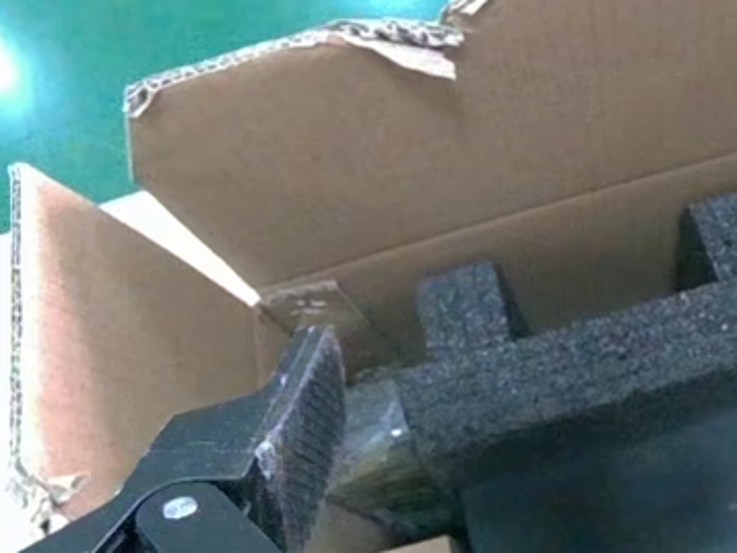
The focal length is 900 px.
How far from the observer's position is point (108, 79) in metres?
0.450

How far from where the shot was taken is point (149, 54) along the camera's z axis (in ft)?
1.472

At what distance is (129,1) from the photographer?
461mm

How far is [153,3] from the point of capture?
457 mm
